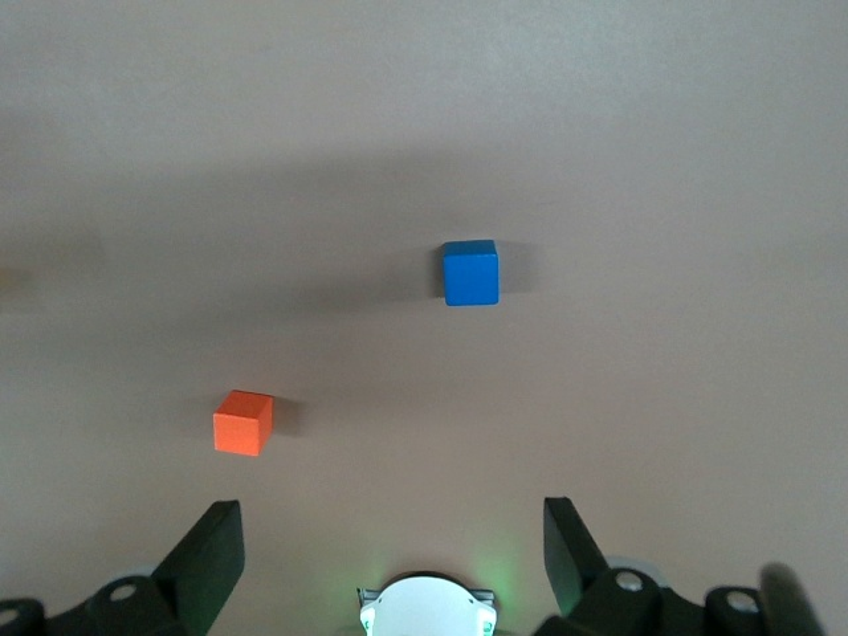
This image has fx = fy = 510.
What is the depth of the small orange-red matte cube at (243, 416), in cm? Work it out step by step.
Actual size ≈ 6.8 cm
Endpoints: (238, 453), (247, 392)
Size in pixels = √((247 − 238)² + (453 − 392)²) = 62 px
Depth = focal length × actual size ÷ size in pixels = 510 × 6.8 ÷ 62 = 55.9 cm
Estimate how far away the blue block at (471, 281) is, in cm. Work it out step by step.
Actual size ≈ 6.1 cm
Endpoints: (469, 242), (473, 305)
Size in pixels = √((473 − 469)² + (305 − 242)²) = 63 px
Depth = focal length × actual size ÷ size in pixels = 510 × 6.1 ÷ 63 = 49.4 cm
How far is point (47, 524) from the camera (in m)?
0.692
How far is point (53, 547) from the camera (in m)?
0.710
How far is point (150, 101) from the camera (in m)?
0.470
